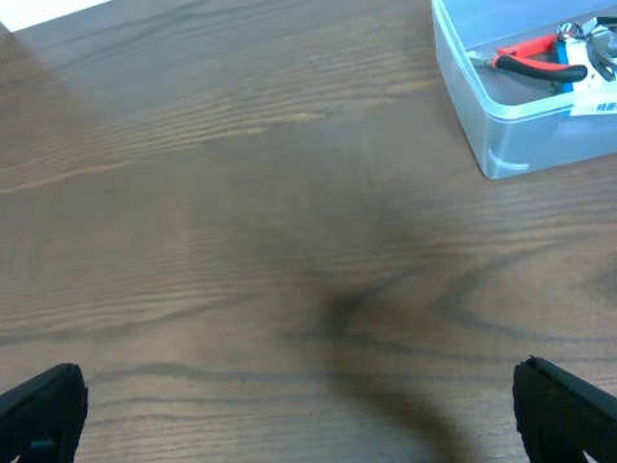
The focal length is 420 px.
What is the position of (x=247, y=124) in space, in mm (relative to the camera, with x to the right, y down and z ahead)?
(-66, -116, 453)

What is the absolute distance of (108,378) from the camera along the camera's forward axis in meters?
0.358

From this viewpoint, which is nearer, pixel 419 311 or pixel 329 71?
pixel 419 311

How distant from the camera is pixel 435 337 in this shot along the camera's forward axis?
305mm

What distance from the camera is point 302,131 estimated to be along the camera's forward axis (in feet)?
1.405

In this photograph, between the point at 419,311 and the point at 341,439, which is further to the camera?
the point at 419,311

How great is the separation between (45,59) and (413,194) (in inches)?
23.37

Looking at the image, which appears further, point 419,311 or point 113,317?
point 113,317

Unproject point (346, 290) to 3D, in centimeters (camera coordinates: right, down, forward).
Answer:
(3.1, 4.7, 34.0)

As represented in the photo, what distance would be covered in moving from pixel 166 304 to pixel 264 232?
0.109 meters

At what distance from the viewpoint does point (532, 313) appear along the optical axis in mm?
295

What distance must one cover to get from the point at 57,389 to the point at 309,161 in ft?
1.125

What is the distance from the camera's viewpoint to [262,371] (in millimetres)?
327

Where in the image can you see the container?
[464,90]

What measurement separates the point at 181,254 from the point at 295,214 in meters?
0.115

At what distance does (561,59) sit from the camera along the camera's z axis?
0.362 meters

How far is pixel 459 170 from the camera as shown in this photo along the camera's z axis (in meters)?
0.362

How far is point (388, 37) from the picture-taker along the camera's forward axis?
1.500 feet
